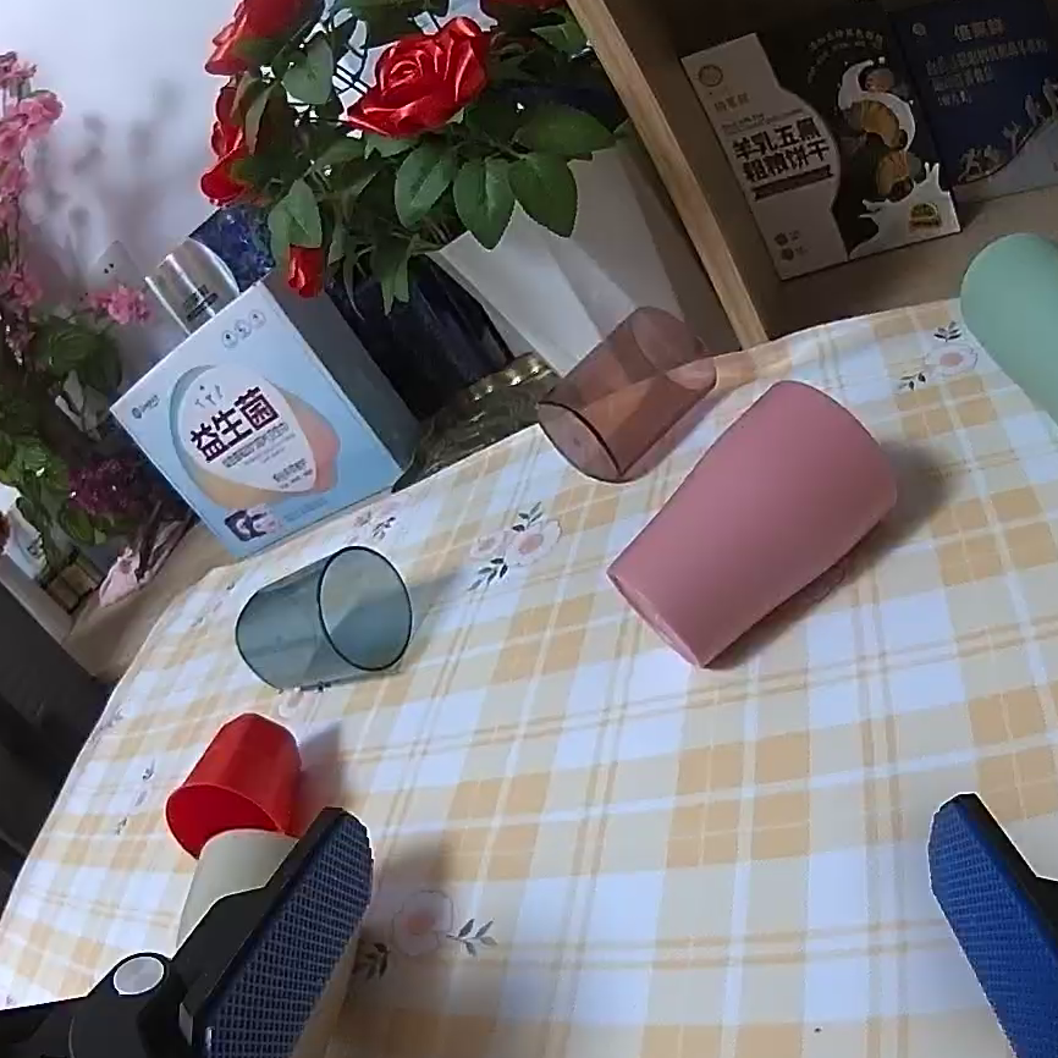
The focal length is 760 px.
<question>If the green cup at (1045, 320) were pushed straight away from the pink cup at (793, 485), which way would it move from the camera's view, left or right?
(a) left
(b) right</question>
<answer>b</answer>
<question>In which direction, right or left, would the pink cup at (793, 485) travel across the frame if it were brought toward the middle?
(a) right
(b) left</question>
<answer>b</answer>
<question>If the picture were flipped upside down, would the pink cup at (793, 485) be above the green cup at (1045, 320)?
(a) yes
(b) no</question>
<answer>a</answer>
